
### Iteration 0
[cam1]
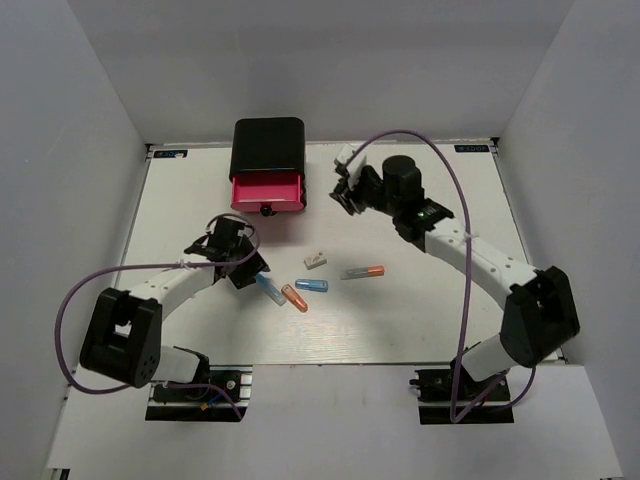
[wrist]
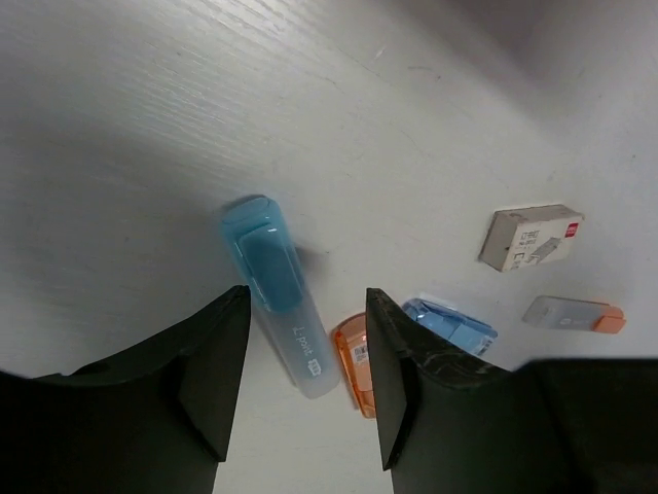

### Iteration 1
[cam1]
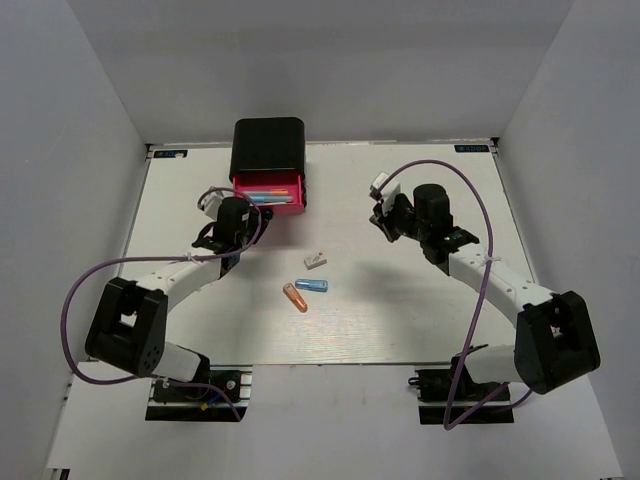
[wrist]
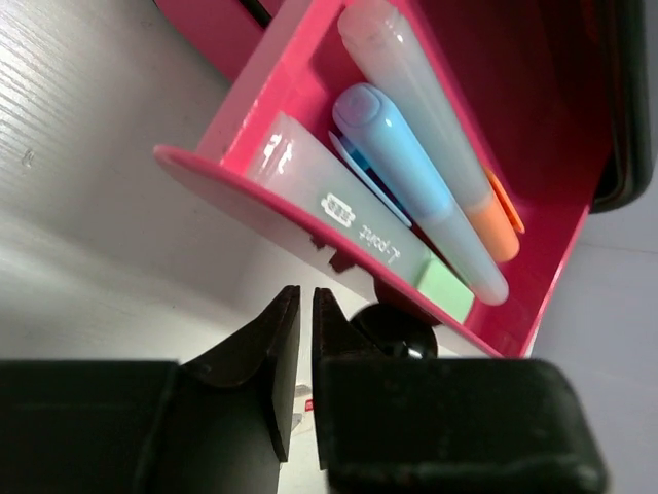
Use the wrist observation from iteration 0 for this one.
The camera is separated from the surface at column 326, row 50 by 5 inches.
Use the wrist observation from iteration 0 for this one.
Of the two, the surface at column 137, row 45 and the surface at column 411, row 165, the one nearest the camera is the surface at column 137, row 45.
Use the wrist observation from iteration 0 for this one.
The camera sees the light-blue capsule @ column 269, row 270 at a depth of 6 inches.
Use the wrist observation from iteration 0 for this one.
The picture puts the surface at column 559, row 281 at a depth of 11 inches.
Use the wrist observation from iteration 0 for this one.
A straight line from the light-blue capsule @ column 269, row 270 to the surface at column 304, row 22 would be 3 inches long.
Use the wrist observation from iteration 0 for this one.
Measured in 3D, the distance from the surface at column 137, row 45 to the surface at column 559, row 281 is 11 inches.
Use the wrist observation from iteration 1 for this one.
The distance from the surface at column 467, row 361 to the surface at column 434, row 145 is 4 inches.
